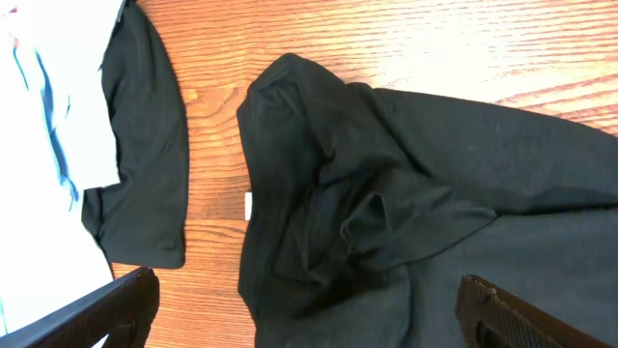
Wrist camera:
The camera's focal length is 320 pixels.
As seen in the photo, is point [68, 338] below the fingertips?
yes
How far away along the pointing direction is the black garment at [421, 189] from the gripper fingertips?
approx. 145 mm
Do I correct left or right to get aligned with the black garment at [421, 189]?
right
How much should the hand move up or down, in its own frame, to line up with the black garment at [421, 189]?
down: 47 mm
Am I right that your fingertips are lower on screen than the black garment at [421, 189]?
yes
